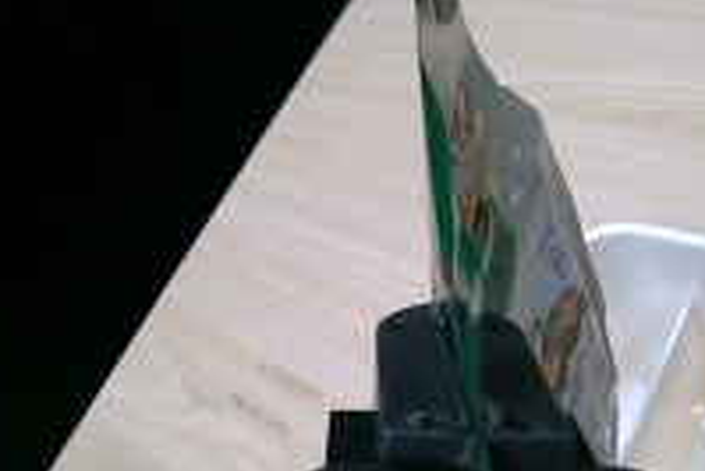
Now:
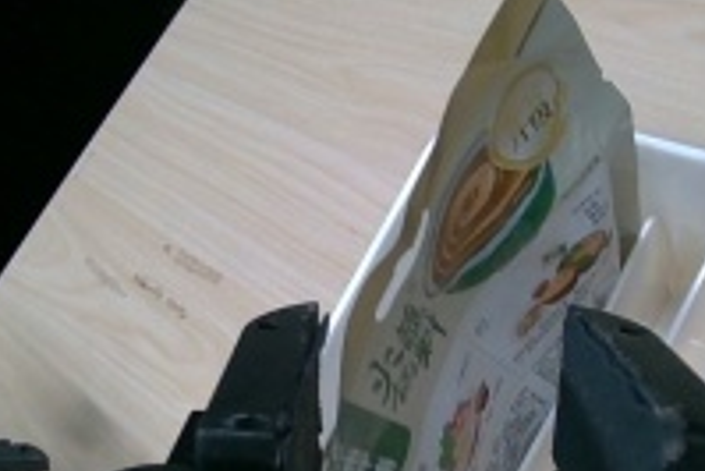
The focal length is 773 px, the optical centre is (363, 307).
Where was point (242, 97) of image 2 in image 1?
[328, 220]
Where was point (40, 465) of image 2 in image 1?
out of view
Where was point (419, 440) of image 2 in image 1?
out of view
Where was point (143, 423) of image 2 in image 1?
out of view
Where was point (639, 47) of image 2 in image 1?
out of view
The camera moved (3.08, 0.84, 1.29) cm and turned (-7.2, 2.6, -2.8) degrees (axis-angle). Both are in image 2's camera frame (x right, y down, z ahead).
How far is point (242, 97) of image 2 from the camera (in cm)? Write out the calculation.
Match in image 1: (328, 220)
Lens distortion: small
With the camera's turn undone = (328, 220) rotated by (7.2, -2.6, 2.8) degrees = (298, 117)
Shift in x = 298 - 242 = 56 px
Pixels from centre = 298 - 363 = -65 px
Depth = (focal length * move right - pixels from centre * move ahead) / shift = (773 * 3.08 - (-65) * 1.29) / 56 = (2380.84 - (-83.85)) / 56 = 2464.69 / 56 = 44.0 cm
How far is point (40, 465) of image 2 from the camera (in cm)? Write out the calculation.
Match in image 1: out of view, so can't triangulate
Depth: about 36.4 cm
